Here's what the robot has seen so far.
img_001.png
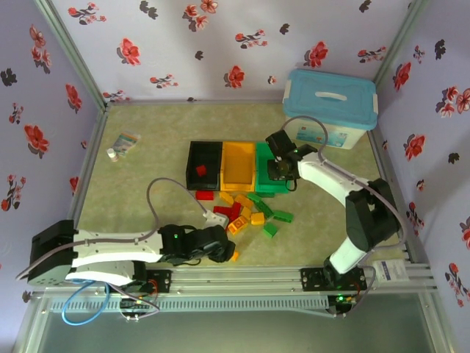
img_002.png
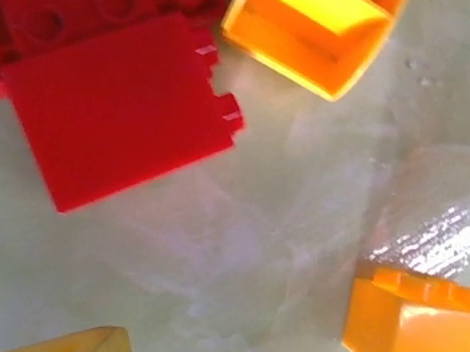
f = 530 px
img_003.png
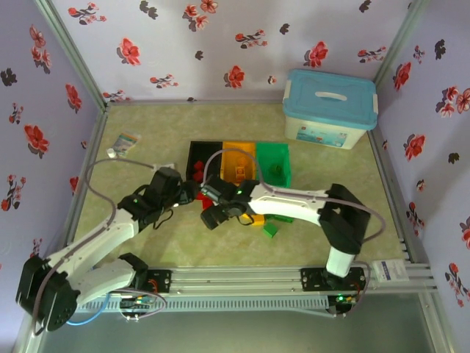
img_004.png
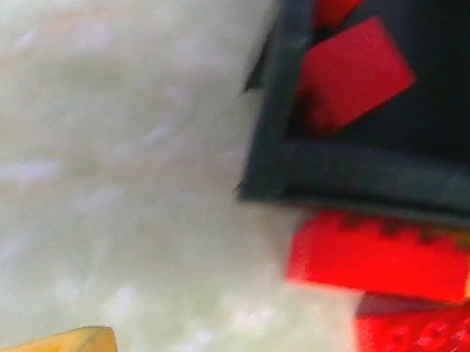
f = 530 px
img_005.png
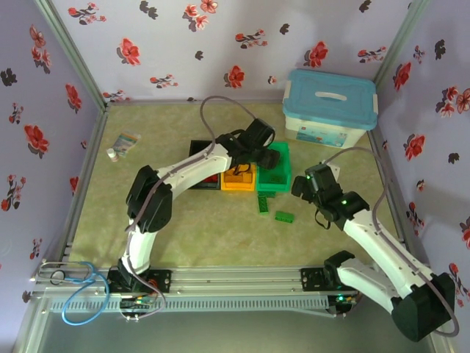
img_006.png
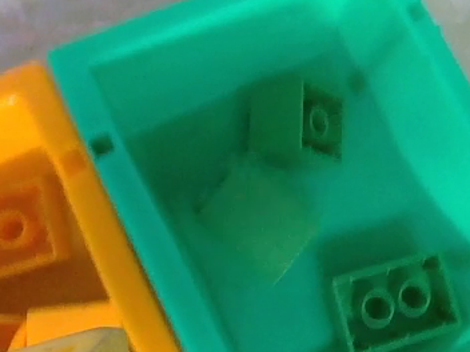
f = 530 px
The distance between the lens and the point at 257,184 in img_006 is 8.5 inches.
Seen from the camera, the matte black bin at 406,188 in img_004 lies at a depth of 7.4 inches.
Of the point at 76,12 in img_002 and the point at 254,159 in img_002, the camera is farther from the point at 254,159 in img_002.
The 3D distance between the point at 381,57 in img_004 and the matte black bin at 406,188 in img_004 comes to 2.1 inches.
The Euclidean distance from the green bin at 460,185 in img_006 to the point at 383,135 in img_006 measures 2.0 inches.
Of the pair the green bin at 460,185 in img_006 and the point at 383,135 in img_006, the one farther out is the point at 383,135 in img_006.
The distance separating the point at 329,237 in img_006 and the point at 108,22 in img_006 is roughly 5.7 inches.
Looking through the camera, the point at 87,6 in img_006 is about 10.0 inches away.
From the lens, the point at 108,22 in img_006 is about 9.9 inches away.
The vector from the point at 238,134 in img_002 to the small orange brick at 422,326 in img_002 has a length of 2.7 inches.
